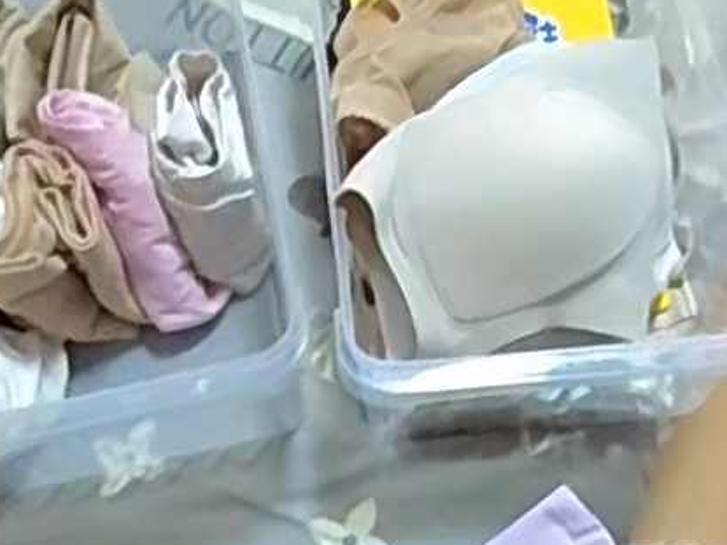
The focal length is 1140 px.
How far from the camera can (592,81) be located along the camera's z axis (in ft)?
1.977

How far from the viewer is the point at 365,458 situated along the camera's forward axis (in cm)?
62.7

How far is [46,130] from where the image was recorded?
638 mm

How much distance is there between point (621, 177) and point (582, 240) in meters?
0.041

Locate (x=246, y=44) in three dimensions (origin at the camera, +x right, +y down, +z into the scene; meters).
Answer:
(-0.080, -0.155, 0.775)

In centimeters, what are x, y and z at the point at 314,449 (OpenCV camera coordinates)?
(-2.7, 9.8, 63.3)

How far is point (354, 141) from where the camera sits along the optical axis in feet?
2.090

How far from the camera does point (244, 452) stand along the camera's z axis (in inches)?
25.29

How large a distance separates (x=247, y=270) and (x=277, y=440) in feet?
0.343

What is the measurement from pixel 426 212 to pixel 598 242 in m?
0.090

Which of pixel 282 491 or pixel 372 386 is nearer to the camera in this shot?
pixel 372 386

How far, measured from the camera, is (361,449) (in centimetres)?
62.9

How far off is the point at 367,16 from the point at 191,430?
0.263m

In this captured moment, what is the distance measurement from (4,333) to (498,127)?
294mm

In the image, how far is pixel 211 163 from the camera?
0.613 metres

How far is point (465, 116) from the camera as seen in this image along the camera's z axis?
0.597 metres

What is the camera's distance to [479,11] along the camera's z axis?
666mm

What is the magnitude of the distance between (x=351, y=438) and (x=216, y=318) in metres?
0.116

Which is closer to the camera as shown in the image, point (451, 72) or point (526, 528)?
point (526, 528)

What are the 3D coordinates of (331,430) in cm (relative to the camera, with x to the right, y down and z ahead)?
(-1.8, 8.9, 64.1)

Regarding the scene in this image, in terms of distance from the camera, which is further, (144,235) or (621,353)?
(144,235)
